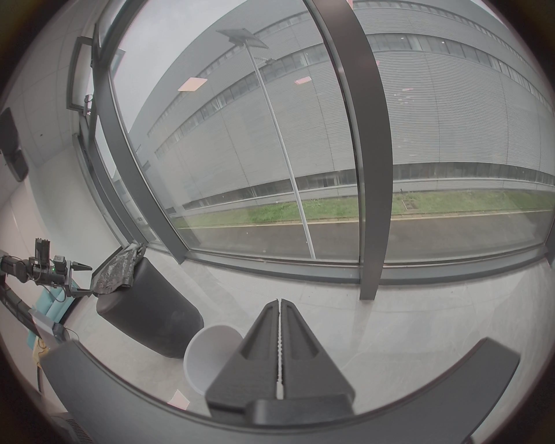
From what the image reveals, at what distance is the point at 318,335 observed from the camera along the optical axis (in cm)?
48.2
